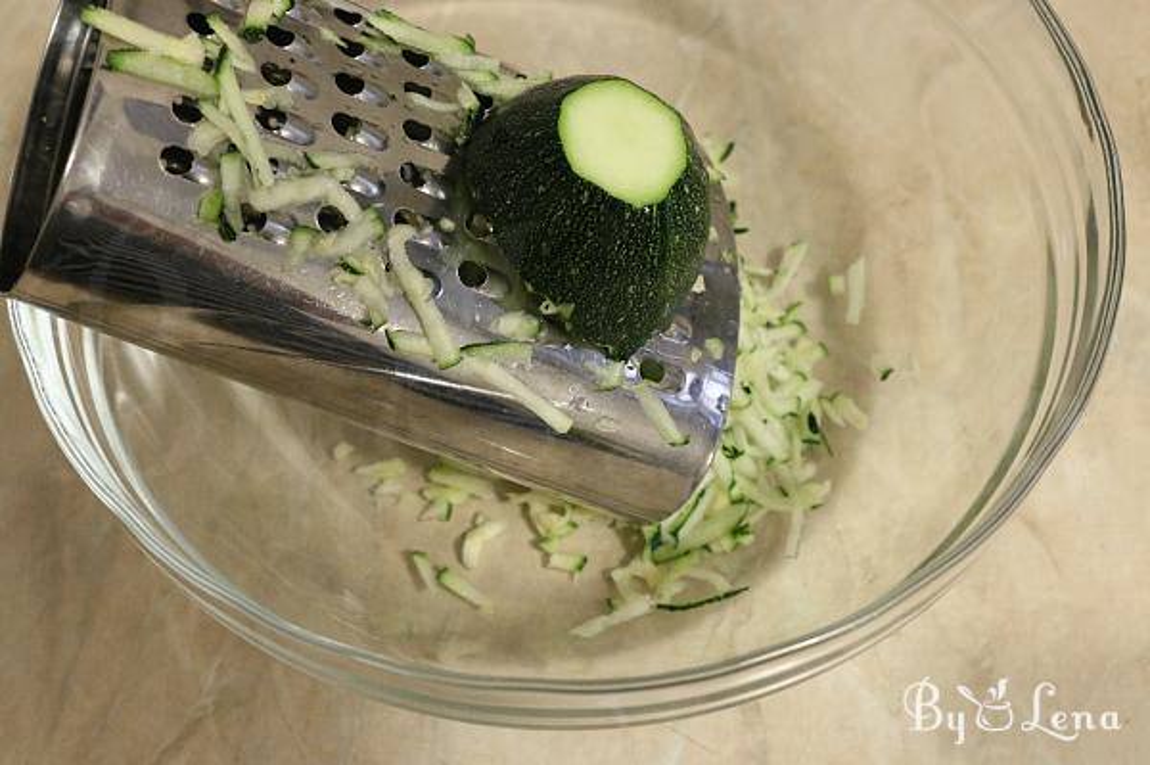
the white zucchini shred at <244, 121> measured length - 0.030 m.
width across the white zucchini shred at <244, 121> - 0.004 m.
width across the zucchini at <595, 204> - 0.061 m.
the cut end of zucchini at <623, 140> physical width - 0.031 m.
